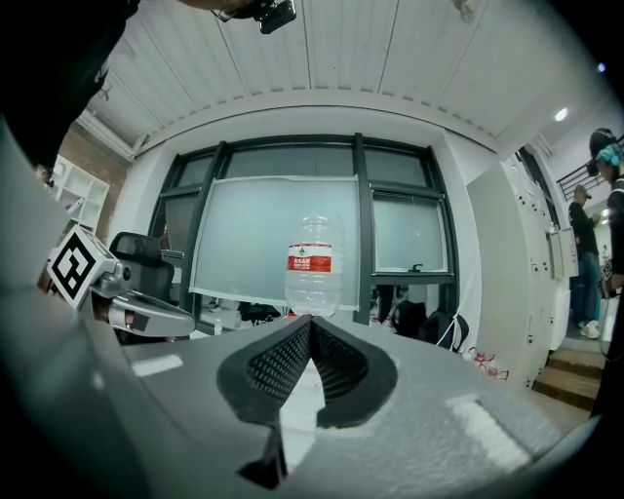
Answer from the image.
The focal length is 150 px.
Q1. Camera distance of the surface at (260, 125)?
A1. Approximately 1296mm.

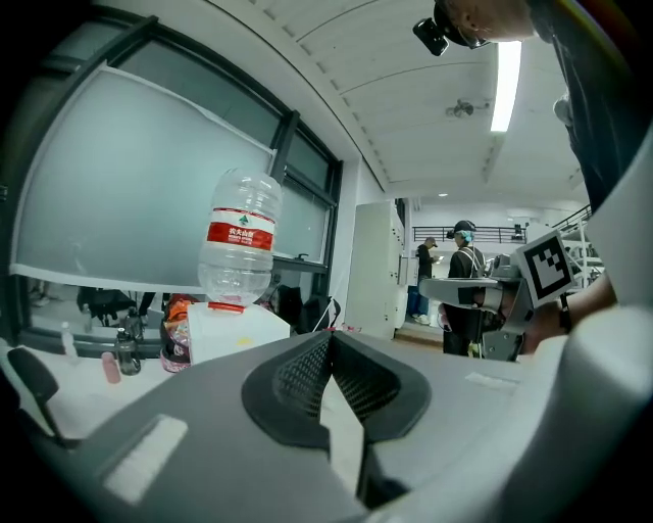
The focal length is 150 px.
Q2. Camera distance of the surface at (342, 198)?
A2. Approximately 1804mm.

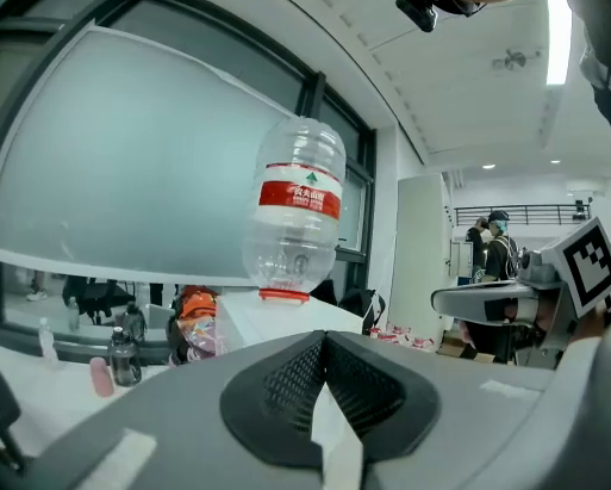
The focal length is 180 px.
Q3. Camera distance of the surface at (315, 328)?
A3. Approximately 313mm.

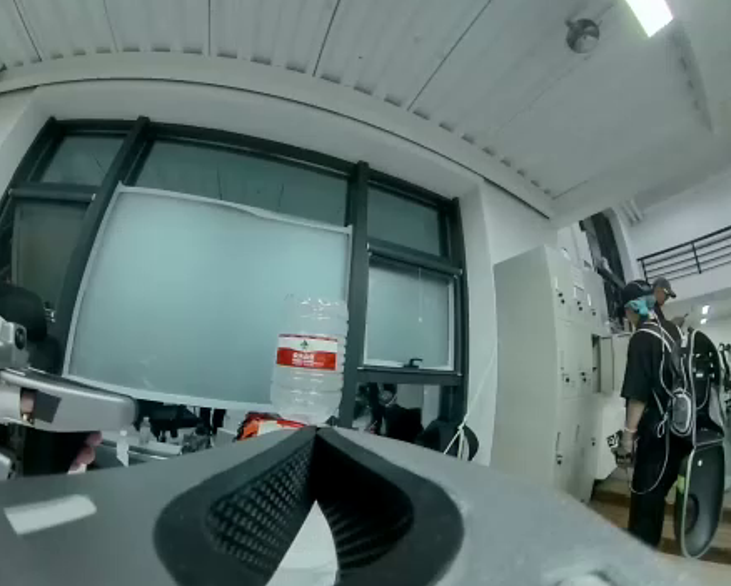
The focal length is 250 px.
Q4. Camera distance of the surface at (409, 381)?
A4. Approximately 1568mm.

